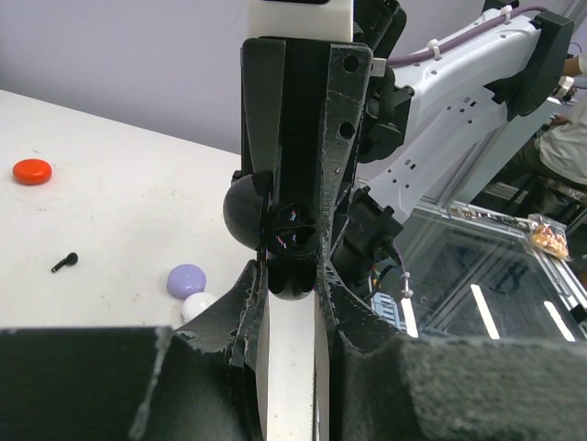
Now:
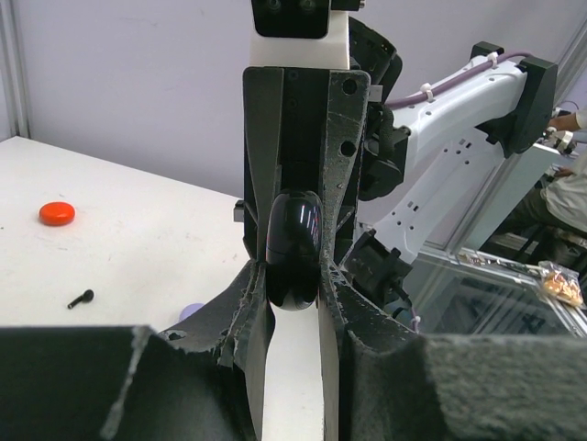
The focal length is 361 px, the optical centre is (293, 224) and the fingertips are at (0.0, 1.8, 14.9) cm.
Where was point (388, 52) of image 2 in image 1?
[390, 8]
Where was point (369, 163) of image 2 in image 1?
[368, 127]
